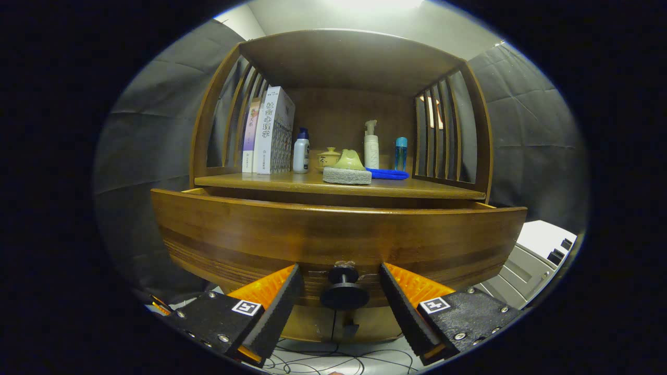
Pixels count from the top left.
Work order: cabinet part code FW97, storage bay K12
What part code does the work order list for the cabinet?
FW97
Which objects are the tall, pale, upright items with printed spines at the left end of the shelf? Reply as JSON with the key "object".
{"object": "books"}
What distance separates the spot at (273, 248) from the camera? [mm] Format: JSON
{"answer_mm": 143}
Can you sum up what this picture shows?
A two-jawed gripper is in front of a wooden cabinet with its drawer pulled partly open, and books, bottles and small items sit on the shelf above.
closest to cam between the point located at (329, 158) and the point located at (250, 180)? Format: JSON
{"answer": "point located at (250, 180)"}
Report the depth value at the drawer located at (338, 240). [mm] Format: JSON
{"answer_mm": 141}
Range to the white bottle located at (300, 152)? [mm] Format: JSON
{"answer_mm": 427}
